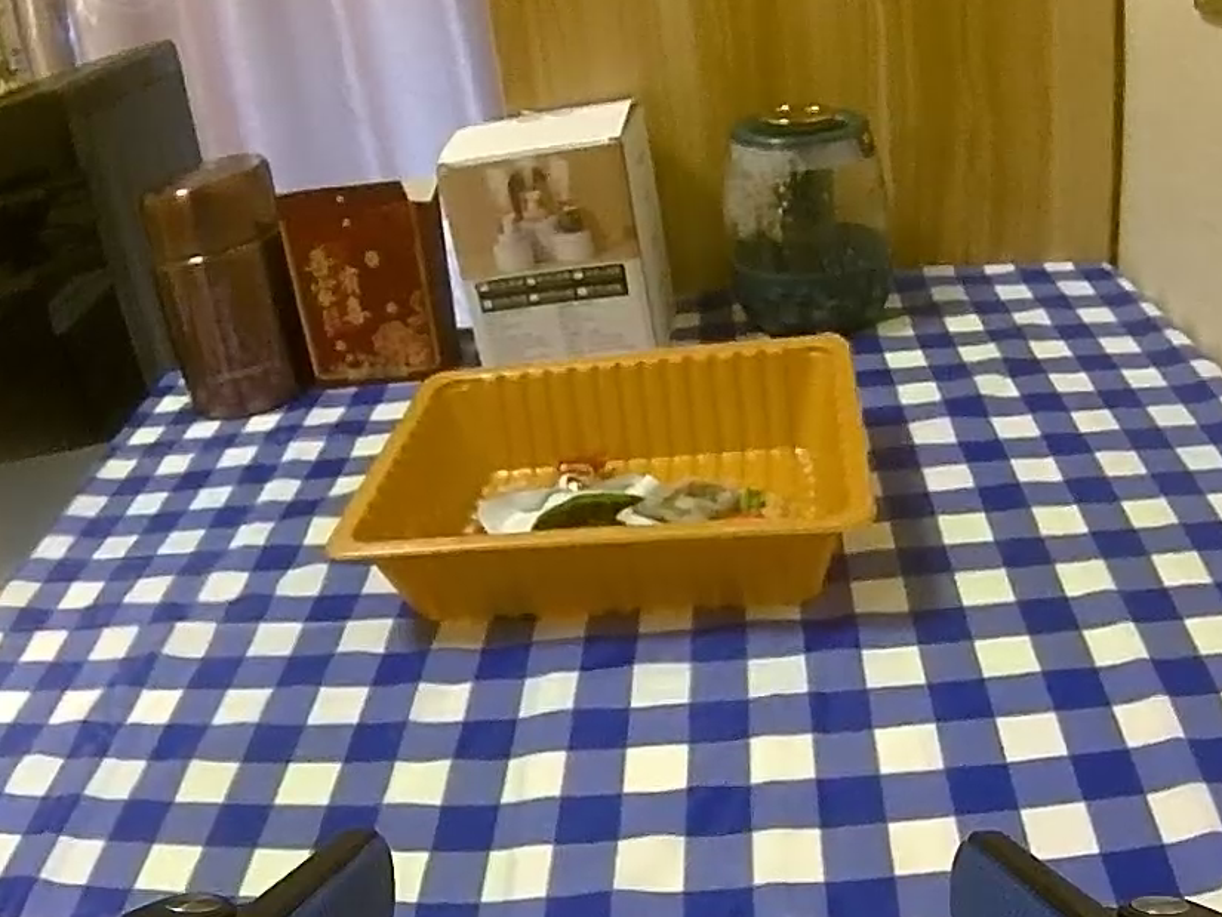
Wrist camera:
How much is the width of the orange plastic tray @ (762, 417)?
Approx. 10.8 inches
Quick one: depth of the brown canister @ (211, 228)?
Approx. 30.4 inches
